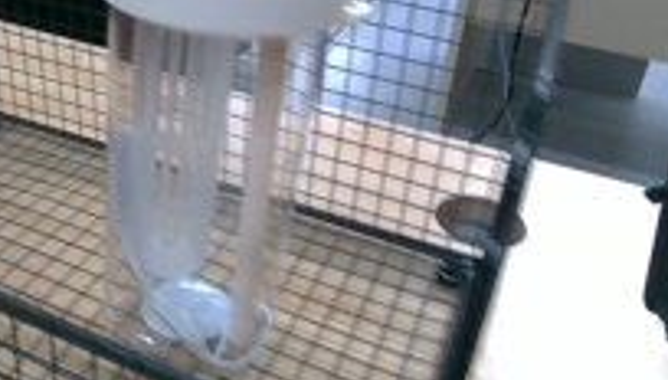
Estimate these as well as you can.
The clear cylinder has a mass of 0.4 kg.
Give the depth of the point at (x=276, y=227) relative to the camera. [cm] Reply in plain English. The depth is 24.3 cm.
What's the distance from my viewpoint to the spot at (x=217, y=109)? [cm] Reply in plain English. Looks like 21.0 cm.
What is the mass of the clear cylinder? The clear cylinder has a mass of 0.4 kg.
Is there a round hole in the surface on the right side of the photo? Yes, there is a round hole in the surface on the right.
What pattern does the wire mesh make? The wire mesh makes a grid of small squares.
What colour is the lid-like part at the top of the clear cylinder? White
